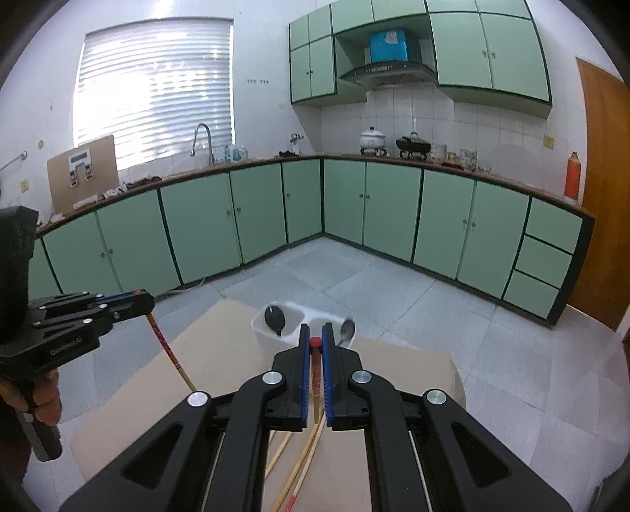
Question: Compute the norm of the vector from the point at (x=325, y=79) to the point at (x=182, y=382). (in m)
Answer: roughly 2.288 m

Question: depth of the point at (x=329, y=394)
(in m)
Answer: roughly 0.072 m

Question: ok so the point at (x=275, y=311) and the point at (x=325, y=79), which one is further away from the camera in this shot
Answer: the point at (x=325, y=79)

